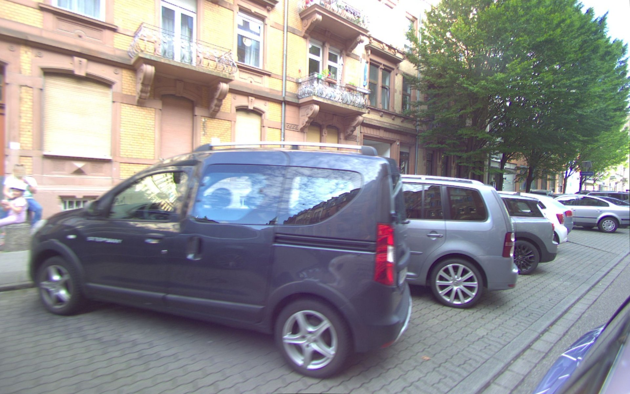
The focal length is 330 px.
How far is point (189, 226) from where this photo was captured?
287 centimetres

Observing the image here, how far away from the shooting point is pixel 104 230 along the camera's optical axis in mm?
3232

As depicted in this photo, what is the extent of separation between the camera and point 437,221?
14.1ft

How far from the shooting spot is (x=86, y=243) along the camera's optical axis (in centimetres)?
322

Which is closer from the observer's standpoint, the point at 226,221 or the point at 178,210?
the point at 226,221

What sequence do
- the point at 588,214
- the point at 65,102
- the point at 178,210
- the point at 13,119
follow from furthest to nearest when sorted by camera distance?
the point at 588,214, the point at 65,102, the point at 13,119, the point at 178,210

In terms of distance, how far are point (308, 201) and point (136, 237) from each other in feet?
6.01

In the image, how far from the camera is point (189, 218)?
2.90 metres

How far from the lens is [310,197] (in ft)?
12.9

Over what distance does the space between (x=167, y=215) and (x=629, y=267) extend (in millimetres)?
8761

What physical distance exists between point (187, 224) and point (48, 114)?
884cm

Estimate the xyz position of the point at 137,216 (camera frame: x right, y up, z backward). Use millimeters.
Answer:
(-1792, -228, -3381)

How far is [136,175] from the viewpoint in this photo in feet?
10.5

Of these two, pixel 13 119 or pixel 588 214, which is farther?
pixel 588 214

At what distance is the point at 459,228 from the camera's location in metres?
4.19

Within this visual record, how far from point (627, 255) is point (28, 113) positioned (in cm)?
1561

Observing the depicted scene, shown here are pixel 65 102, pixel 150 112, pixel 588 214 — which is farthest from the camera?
pixel 588 214

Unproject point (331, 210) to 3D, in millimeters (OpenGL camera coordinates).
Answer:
(163, -131, -2552)

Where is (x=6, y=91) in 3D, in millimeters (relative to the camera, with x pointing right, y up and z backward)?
(-7764, 2499, -8298)

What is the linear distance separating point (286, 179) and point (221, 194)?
26.4 inches

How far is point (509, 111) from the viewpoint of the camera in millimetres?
15427

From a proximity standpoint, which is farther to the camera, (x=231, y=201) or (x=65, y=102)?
(x=65, y=102)

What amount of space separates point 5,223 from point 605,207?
1879cm
